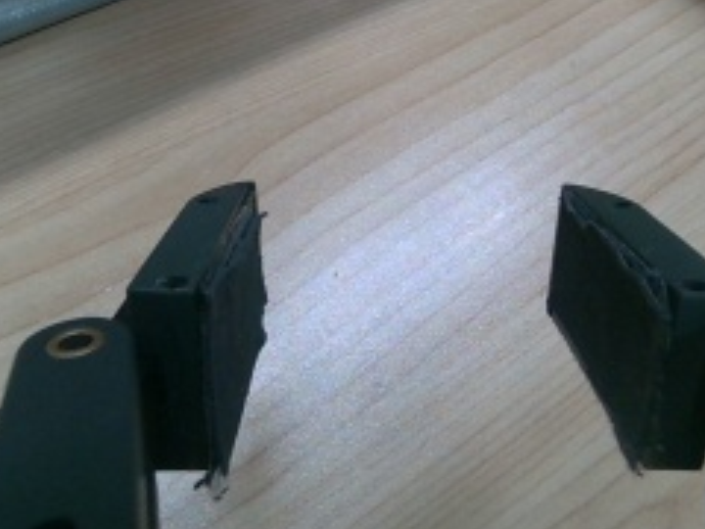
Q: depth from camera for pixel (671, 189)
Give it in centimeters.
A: 18.2 centimeters.
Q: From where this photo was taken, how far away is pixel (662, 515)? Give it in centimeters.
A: 14.0 centimeters.
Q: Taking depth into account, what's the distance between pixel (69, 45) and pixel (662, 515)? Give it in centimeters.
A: 19.6 centimeters.
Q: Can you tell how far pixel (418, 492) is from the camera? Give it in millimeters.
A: 137 millimeters.
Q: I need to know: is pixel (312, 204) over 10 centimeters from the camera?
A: Yes.
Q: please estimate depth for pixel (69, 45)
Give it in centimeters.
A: 18.3 centimeters.
